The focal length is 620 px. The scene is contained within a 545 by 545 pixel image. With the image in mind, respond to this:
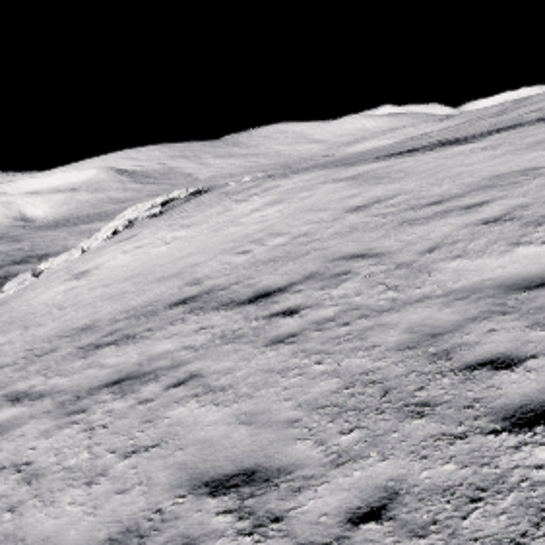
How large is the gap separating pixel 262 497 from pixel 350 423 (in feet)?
3.18

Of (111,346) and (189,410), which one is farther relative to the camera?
(111,346)

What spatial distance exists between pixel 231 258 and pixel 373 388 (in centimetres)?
787

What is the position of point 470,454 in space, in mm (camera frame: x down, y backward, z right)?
(1198, -4437, 1363)

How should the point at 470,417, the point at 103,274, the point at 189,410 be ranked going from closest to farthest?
the point at 470,417
the point at 189,410
the point at 103,274

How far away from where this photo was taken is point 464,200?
37.3 feet

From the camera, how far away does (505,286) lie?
7386 mm

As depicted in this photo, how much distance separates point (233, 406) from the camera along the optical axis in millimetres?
6716

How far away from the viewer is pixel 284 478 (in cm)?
505

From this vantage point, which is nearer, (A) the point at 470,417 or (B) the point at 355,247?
(A) the point at 470,417

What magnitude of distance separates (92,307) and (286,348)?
7.63 metres

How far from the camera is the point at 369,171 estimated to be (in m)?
16.4

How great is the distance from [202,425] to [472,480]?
306 centimetres

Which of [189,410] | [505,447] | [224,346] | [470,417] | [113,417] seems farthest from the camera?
[224,346]

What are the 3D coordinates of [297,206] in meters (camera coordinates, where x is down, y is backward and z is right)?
(-1.72, -15.54, 0.67)

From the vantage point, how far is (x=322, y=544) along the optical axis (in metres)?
4.17

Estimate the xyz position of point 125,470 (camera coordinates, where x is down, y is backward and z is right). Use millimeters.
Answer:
(1735, -6317, -1316)

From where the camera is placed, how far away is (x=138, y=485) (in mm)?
5914

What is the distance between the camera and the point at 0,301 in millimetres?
23471

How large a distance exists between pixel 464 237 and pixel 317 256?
2.87 meters

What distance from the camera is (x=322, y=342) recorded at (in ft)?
25.1

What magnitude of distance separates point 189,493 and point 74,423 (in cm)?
316

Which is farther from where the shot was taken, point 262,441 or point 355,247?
point 355,247
